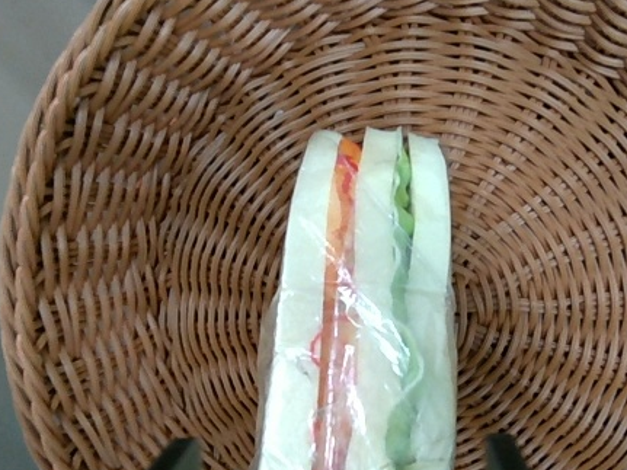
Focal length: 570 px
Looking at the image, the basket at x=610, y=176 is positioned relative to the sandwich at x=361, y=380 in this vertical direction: up.
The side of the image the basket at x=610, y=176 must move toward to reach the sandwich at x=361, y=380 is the left.
